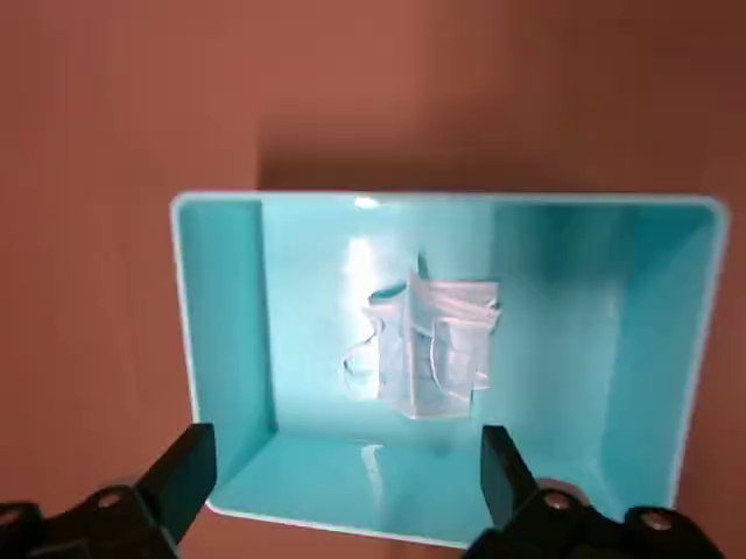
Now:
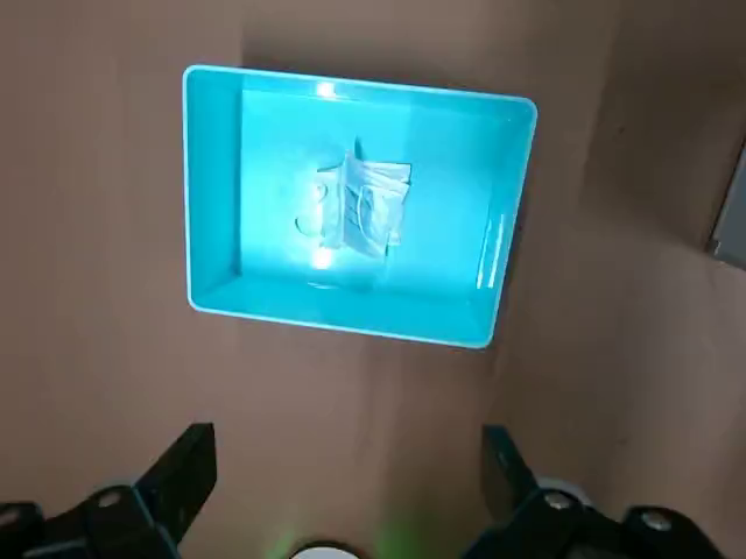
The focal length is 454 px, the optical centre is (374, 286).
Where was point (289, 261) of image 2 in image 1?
[340, 413]
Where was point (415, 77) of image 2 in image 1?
[499, 165]
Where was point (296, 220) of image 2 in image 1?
[345, 361]
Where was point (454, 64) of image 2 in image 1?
[554, 143]
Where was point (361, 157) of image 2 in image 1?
[429, 276]
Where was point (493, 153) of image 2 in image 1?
[621, 258]
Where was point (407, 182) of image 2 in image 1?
[496, 306]
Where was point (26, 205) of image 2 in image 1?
[20, 356]
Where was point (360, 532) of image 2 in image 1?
out of view
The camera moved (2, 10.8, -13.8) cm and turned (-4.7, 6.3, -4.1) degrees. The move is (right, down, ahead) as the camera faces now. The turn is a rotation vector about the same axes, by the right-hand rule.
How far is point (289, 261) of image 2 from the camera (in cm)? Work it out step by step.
Same point in image 1: (340, 413)
Lens distortion: small
Corrected for the turn = (340, 413) rotated by (4.7, -6.3, 4.1) degrees = (283, 371)
Disparity in y = 371 − 261 = 110 px
Pixels from centre = 371 − 286 = 85 px
Depth = (focal length × move down − pixels from centre × move ahead) / disparity = (454 × 10.8 − 85 × (-13.8)) / 110 = (4903.2 − (-1173)) / 110 = 6076.2 / 110 = 55.2 cm
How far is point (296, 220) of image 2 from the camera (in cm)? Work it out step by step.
Same point in image 1: (345, 361)
Lens distortion: small
Corrected for the turn = (345, 361) rotated by (4.7, -6.3, 4.1) degrees = (291, 320)
Disparity in y = 320 − 220 = 100 px
Pixels from centre = 320 − 286 = 34 px
Depth = (focal length × move down − pixels from centre × move ahead) / disparity = (454 × 10.8 − 34 × (-13.8)) / 100 = (4903.2 − (-469.2)) / 100 = 5372.4 / 100 = 53.7 cm
